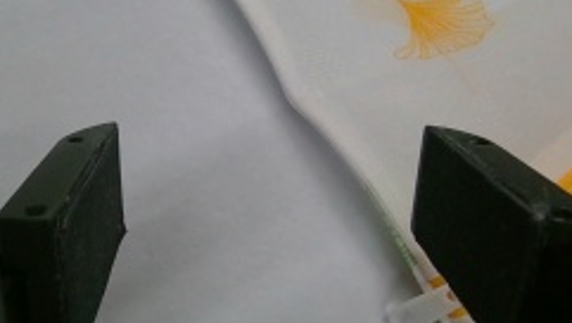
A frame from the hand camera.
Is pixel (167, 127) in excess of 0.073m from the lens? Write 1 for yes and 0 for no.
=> 1
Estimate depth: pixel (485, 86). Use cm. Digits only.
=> 20.0
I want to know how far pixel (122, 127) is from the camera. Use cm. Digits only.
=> 14.9
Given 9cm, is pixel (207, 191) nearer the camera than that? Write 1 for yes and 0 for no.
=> 0
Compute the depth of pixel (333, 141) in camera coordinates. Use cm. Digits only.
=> 16.9
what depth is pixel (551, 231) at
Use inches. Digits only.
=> 3.0
